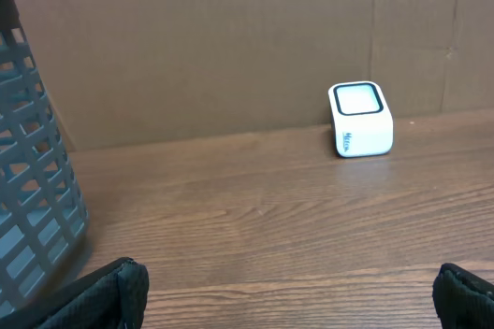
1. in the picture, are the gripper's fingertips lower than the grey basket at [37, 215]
Yes.
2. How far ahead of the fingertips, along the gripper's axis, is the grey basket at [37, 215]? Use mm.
Approximately 158 millimetres.
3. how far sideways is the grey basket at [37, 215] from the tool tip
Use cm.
For the grey basket at [37, 215]: 23.0 centimetres left.
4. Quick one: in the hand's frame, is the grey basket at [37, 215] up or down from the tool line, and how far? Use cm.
Go 8.7 centimetres down.
